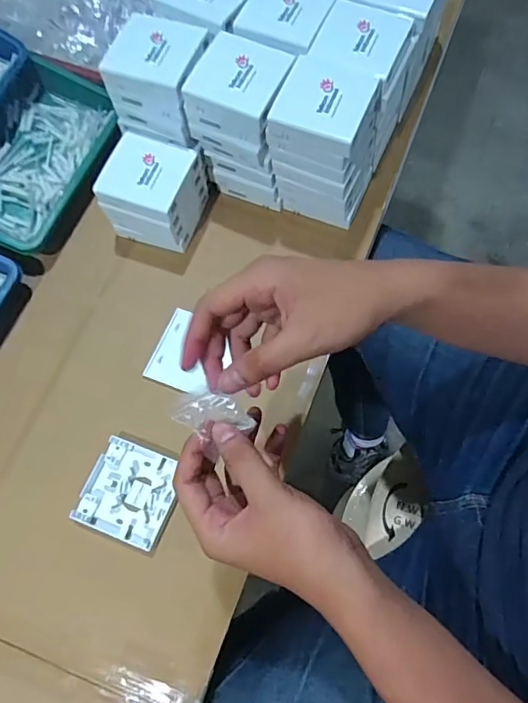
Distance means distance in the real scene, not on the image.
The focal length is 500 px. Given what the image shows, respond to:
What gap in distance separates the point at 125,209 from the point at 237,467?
34.3 cm

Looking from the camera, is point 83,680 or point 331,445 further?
point 331,445

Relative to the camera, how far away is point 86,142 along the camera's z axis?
2.061 ft

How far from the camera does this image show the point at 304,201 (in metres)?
0.578

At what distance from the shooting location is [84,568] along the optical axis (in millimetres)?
526

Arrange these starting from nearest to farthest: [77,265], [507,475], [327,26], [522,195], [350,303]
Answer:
[350,303] < [507,475] < [327,26] < [77,265] < [522,195]

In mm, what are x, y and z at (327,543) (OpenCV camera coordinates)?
(41, 120, 301)

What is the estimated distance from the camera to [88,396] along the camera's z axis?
1.980ft

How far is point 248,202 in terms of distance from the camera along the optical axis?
62.2 centimetres

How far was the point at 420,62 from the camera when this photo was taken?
2.123ft

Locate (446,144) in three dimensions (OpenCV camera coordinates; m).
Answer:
(0.637, -0.705, 1.690)

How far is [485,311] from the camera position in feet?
1.118

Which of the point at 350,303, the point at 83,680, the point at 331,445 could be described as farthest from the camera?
the point at 331,445

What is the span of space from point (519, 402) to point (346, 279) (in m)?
0.234

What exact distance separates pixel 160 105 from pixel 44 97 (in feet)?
0.730

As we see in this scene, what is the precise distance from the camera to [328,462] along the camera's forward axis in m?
1.131

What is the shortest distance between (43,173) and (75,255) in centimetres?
12.2

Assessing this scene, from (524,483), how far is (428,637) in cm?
14.6

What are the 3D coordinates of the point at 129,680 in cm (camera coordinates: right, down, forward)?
(-11.7, 29.5, 44.1)

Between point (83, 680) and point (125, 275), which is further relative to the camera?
point (125, 275)

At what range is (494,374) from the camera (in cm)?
45.4

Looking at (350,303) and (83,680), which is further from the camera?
(83,680)

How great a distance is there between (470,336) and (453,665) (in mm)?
224
